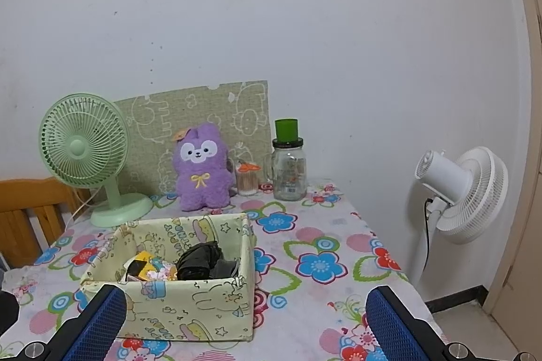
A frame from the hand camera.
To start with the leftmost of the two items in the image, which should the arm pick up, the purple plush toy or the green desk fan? the green desk fan
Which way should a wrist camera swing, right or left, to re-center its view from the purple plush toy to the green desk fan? left
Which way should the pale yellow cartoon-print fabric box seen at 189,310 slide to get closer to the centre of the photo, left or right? right
